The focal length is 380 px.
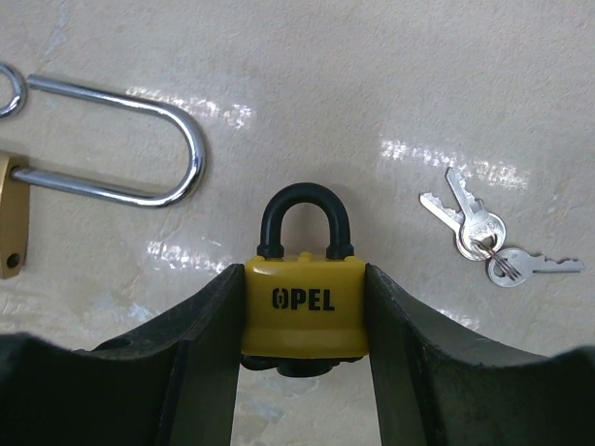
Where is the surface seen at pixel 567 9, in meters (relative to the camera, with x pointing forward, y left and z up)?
(0.142, -0.103, 0.082)

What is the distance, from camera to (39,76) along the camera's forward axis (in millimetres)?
168

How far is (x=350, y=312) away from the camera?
0.13 metres

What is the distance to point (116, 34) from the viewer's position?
16.2 cm

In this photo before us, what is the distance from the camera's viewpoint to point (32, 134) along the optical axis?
6.86 inches

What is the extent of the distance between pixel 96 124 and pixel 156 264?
6.8cm

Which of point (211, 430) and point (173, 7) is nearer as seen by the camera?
point (211, 430)

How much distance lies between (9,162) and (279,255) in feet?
0.41

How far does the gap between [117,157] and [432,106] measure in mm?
138

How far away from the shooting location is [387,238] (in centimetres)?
16.7

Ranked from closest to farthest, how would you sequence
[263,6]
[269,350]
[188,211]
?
[269,350] < [263,6] < [188,211]

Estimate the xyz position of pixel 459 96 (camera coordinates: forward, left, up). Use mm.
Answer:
(152, -66, 51)

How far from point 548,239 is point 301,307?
0.11 m

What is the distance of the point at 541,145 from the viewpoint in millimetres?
152

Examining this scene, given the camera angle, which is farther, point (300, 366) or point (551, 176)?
point (551, 176)

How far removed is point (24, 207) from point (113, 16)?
0.10 meters

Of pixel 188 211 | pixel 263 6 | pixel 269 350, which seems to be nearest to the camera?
pixel 269 350

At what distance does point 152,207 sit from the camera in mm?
172

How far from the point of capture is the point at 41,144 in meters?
0.17

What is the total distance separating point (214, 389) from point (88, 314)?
5.06 inches

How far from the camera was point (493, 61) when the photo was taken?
0.15 meters

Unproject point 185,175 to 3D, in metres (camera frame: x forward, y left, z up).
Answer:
(0.167, 0.048, 0.021)

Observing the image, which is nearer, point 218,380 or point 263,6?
point 218,380
